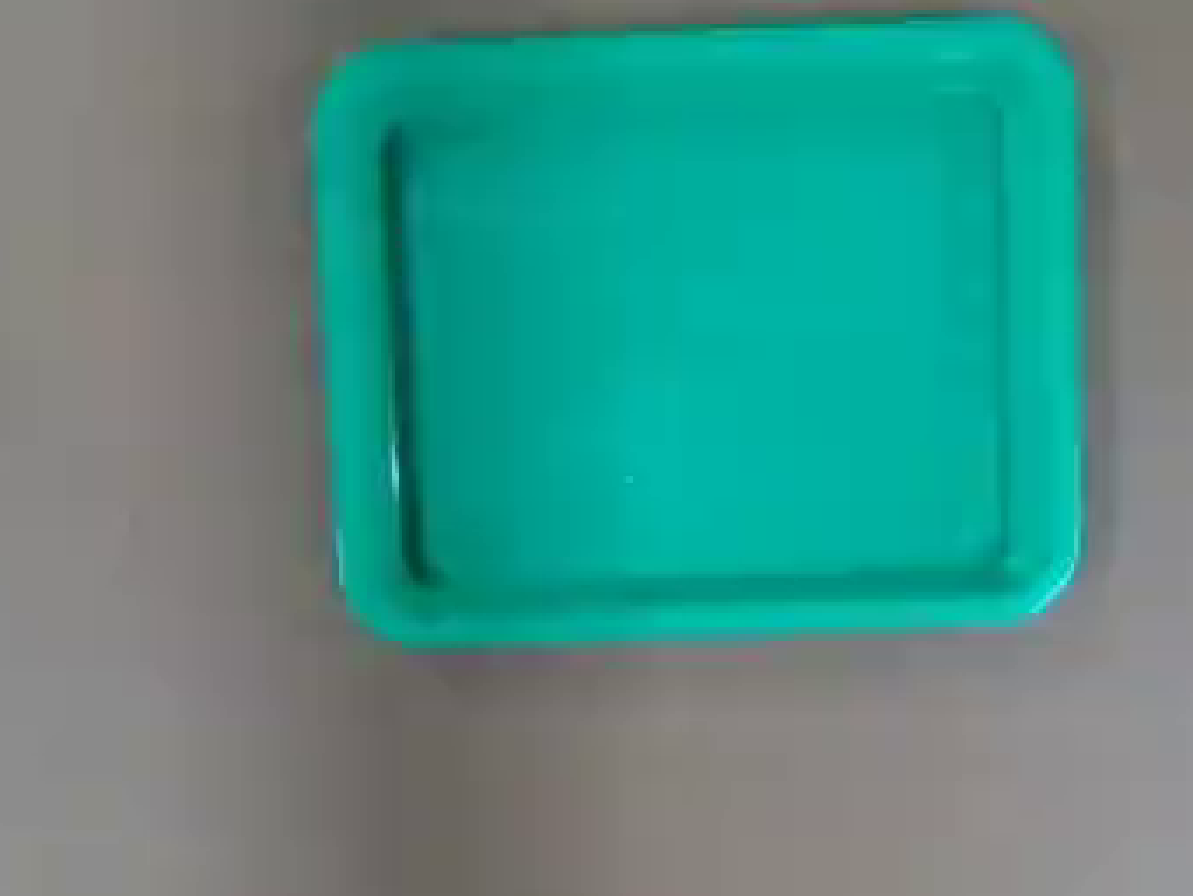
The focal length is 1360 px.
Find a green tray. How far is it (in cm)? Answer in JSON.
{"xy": [697, 327], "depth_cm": 62.2}
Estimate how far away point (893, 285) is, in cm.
61.8
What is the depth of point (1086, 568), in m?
0.627
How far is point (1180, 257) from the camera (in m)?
0.613
